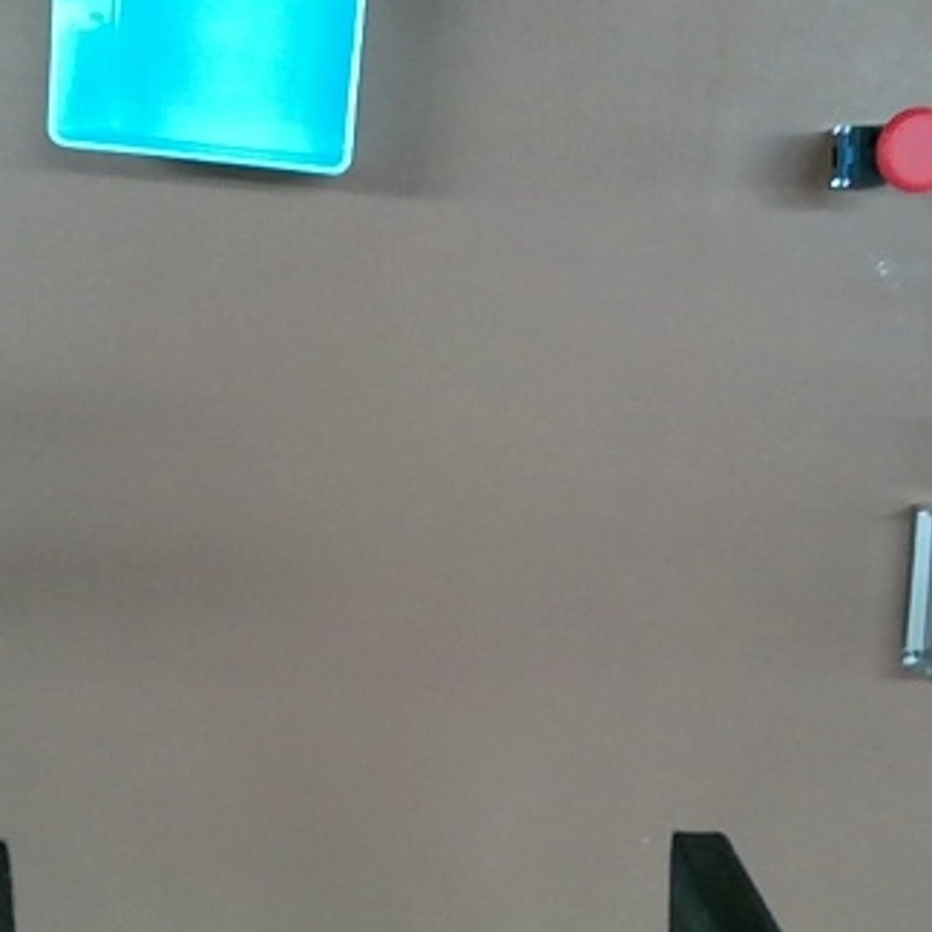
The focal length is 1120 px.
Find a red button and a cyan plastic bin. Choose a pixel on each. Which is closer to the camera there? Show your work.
Red button: at (916, 148), depth ≈ 50.8 cm
Cyan plastic bin: at (208, 33), depth ≈ 57.7 cm
Depths: 50.8 < 57.7
Closer to the camera: red button
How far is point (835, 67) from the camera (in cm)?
57.0
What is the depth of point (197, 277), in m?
0.598
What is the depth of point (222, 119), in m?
0.584
